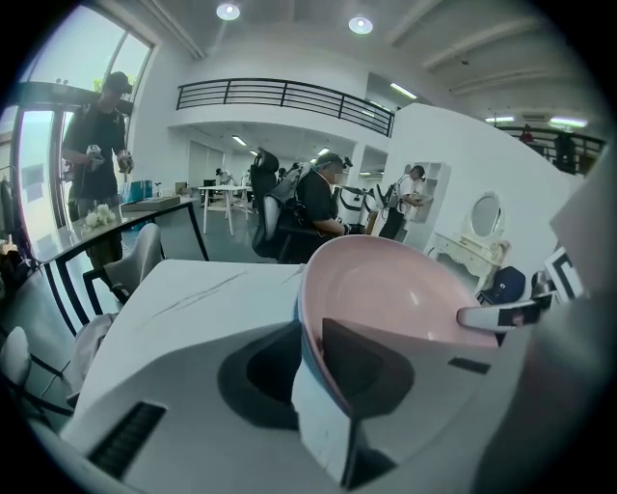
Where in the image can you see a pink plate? x=386, y=288
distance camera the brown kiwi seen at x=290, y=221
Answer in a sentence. I don't see any brown kiwi in this image.
